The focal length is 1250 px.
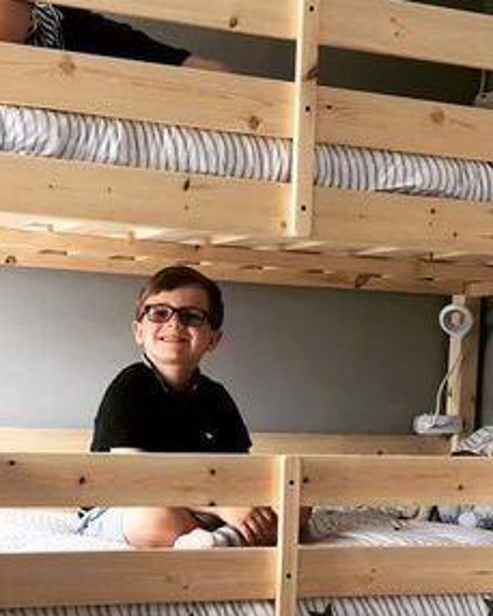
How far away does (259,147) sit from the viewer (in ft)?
6.99

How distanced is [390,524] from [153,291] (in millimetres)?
710

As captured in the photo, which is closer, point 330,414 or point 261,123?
point 261,123

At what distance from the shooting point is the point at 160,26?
336 cm

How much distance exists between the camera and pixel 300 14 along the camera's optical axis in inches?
85.6

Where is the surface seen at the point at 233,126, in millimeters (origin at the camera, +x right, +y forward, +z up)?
(-22, 2102, 295)

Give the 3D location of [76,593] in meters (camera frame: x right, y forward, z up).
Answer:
(-0.28, 2.00, -0.47)

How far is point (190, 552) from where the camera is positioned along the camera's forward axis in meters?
2.09

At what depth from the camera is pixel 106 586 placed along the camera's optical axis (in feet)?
6.63

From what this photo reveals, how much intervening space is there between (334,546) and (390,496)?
5.4 inches

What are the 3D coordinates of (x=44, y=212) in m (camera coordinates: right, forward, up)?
(-0.31, 1.95, 0.15)

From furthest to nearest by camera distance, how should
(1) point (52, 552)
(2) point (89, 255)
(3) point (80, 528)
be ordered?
(2) point (89, 255), (3) point (80, 528), (1) point (52, 552)

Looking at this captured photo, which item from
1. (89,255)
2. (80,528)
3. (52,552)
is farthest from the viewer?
(89,255)

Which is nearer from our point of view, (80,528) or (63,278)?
(80,528)

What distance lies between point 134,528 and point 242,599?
0.77 feet

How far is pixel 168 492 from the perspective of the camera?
6.77ft

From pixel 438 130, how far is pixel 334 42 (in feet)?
0.79

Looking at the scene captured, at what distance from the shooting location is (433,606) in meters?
2.31

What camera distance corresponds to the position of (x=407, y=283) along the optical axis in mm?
3425

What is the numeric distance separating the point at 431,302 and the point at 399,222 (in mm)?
1379

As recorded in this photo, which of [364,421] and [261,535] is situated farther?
[364,421]

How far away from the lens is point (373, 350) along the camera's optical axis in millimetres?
3502

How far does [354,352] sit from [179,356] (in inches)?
40.3
